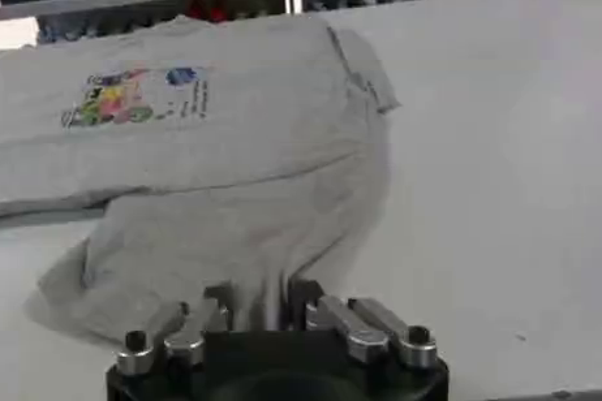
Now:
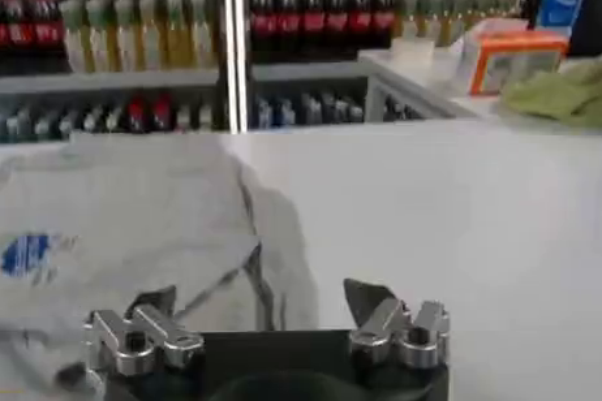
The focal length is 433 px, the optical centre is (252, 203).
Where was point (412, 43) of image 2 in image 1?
out of view
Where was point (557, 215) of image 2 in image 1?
out of view
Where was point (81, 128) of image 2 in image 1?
hidden
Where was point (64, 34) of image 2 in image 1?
out of view
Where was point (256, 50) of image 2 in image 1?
out of view
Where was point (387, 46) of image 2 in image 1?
out of view
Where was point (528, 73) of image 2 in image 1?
out of view
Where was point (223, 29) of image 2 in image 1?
out of view
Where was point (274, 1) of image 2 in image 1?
out of view
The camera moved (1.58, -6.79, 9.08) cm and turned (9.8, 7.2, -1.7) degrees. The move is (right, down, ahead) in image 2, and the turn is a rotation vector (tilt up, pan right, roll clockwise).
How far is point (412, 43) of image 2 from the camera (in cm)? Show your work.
Same point in image 1: out of view, so can't triangulate
Depth ≈ 102.7 cm
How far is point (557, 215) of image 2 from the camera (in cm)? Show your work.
Same point in image 1: out of view, so can't triangulate
Depth ≈ 38.2 cm
